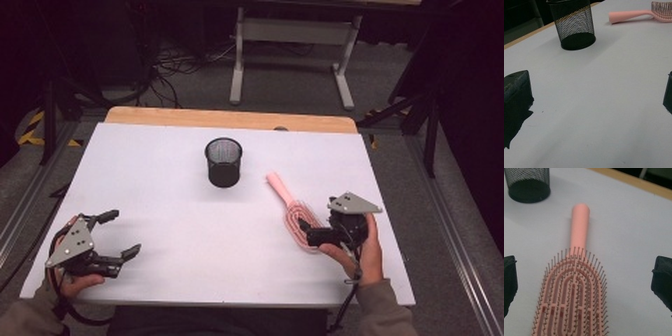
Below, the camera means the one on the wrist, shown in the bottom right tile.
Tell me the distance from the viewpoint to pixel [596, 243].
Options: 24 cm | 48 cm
24 cm
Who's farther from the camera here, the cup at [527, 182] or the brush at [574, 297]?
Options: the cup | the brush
the cup
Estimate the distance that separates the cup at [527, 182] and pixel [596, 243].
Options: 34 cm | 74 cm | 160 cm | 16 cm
16 cm
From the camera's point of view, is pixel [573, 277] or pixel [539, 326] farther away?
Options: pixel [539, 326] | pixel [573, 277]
pixel [573, 277]
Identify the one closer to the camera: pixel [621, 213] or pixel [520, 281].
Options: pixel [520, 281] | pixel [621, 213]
pixel [520, 281]
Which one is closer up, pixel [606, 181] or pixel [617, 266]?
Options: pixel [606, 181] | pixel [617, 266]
pixel [617, 266]
